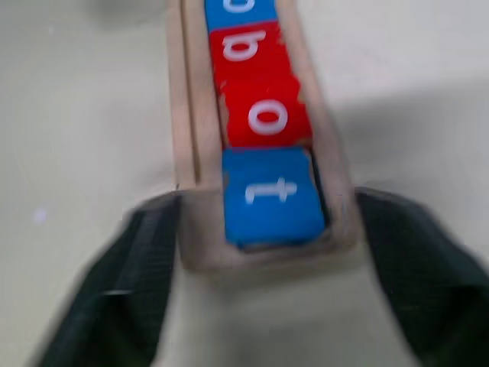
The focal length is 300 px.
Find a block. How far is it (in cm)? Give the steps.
Location: (272, 204)
Opposite edges: (271, 148), (276, 243)
Size in pixels = √((276 - 271)² + (243 - 148)²) = 95 px
Physical size ≈ 3.2 cm
Distance = focal length · physical size / size in pixels = 300 · 3.2 / 95 = 10.1 cm
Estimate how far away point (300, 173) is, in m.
0.098
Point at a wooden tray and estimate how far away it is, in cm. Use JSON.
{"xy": [206, 250], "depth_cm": 9.7}
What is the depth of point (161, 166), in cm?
11.5
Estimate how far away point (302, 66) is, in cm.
12.5
